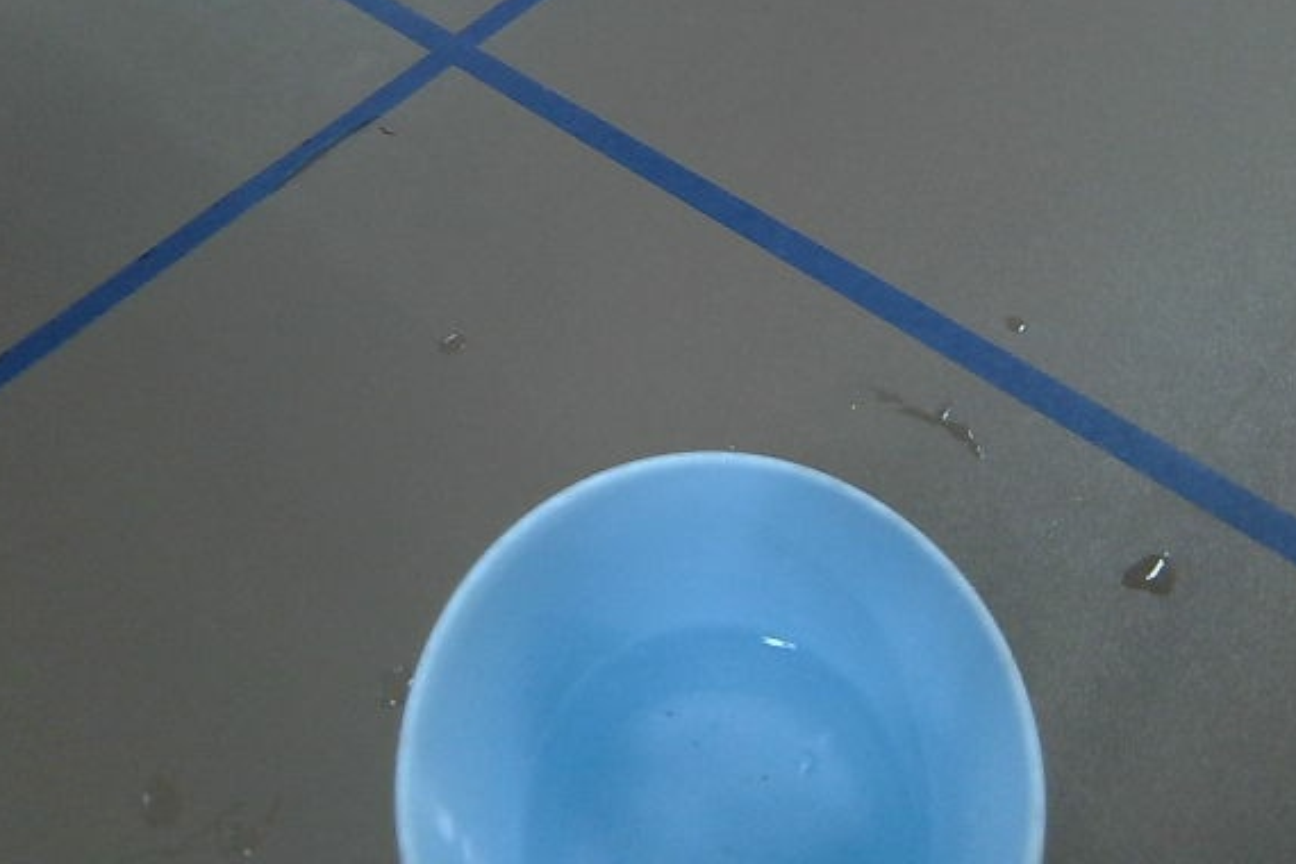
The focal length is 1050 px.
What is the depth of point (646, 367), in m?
0.256
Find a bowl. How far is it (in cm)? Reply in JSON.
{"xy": [712, 658], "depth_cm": 19.1}
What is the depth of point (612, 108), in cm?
31.2
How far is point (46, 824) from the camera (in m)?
0.205
